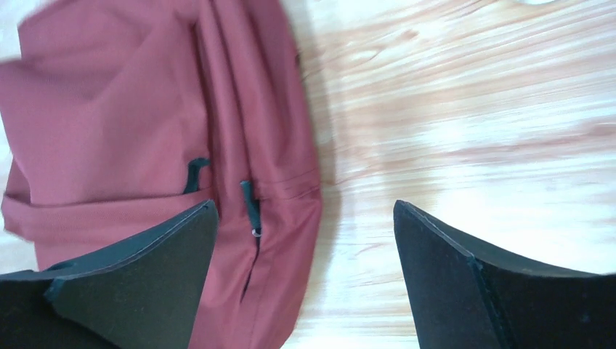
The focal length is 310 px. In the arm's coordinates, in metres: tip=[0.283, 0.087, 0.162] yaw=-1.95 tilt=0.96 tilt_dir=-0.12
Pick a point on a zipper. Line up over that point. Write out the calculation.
Zipper: at (253, 205)
Spot straight below the gripper: (356, 197)
Error right in the picture ≈ -0.082 m
Error up in the picture ≈ -0.006 m
Picture right, in the arm's axes = (cos(yaw), sin(yaw)) = (cos(-1.95), sin(-1.95)) = (-0.370, -0.929)
Picture up, in the arm's axes = (-sin(yaw), cos(yaw)) = (0.929, -0.370)
Move = error right · picture right + error up · picture up = -0.082 · (-0.370, -0.929) + (-0.006) · (0.929, -0.370) = (0.025, 0.078) m
New position = tip + move = (0.283, 0.087) + (0.025, 0.078) = (0.308, 0.165) m
Length of the move = √(0.025² + 0.078²) = 0.082 m
Already lined up (within 0.02 m)? 0.082 ≥ 0.02, so no
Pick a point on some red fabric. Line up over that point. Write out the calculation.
Red fabric: at (150, 83)
Spot straight below the gripper: (356, 197)
Error right in the picture ≈ -0.140 m
Error up in the picture ≈ 0.093 m
Picture right, in the arm's axes = (cos(yaw), sin(yaw)) = (cos(-1.95), sin(-1.95)) = (-0.370, -0.929)
Picture up, in the arm's axes = (-sin(yaw), cos(yaw)) = (0.929, -0.370)
Move = error right · picture right + error up · picture up = -0.140 · (-0.370, -0.929) + 0.093 · (0.929, -0.370) = (0.138, 0.096) m
New position = tip + move = (0.283, 0.087) + (0.138, 0.096) = (0.421, 0.183) m
Length of the move = √(0.138² + 0.096²) = 0.168 m
Already lined up (within 0.02 m)? 0.168 ≥ 0.02, so no
